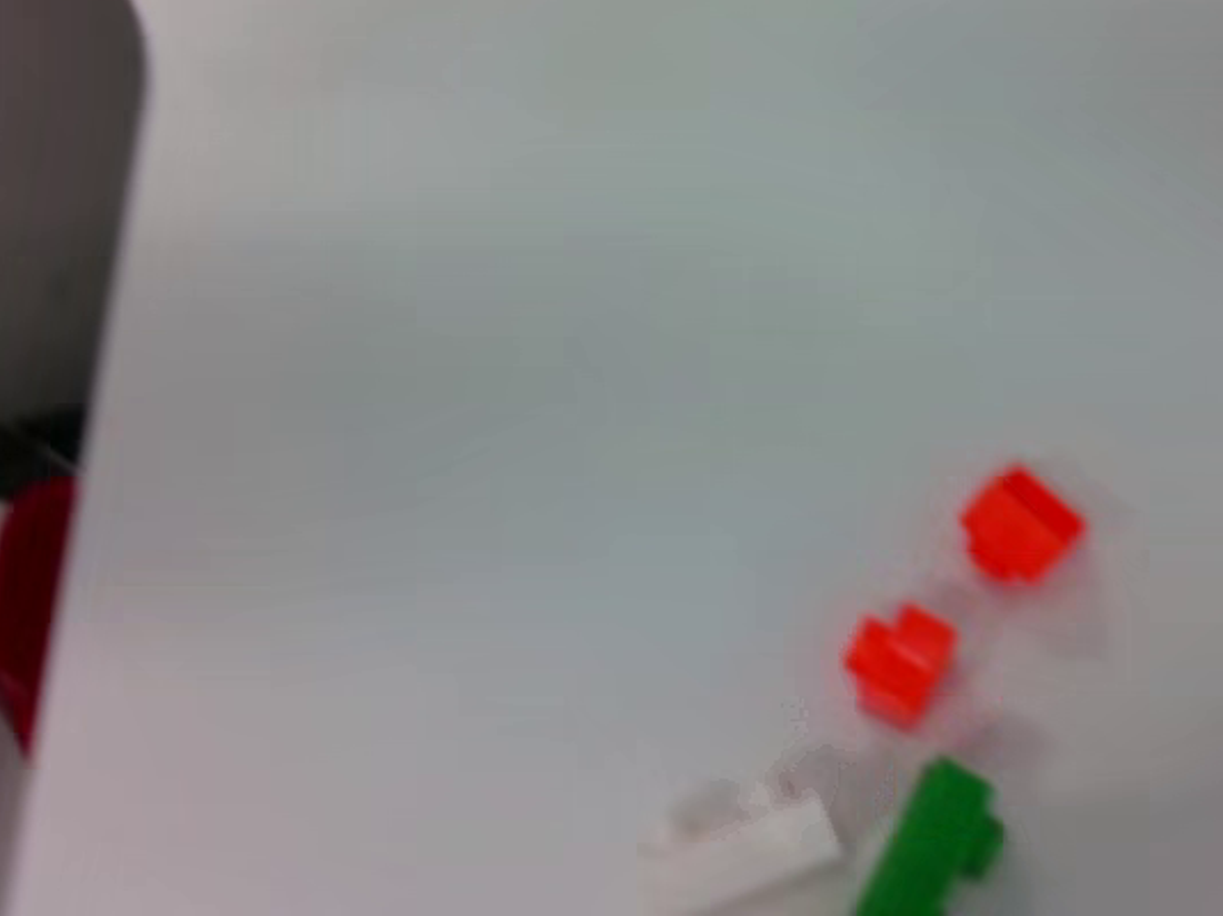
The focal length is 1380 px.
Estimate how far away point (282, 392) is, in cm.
24.8
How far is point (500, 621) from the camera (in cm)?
22.9
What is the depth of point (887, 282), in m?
0.249
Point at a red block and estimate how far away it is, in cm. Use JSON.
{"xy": [1018, 520], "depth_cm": 22.0}
